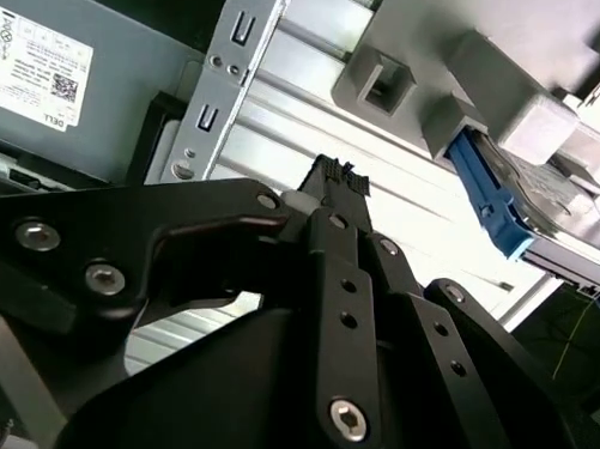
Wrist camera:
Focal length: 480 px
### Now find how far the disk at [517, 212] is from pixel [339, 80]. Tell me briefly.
Around 0.166 meters, point to point.

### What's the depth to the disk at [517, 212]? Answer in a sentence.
It's roughly 0.240 meters from the lens.

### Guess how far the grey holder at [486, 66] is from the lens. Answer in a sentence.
It's roughly 0.274 meters from the lens.

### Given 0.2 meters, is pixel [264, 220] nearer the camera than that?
Yes

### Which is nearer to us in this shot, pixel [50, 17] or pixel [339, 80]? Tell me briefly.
Pixel [50, 17], by the look of it.

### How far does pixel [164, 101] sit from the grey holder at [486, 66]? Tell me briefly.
About 0.189 meters.

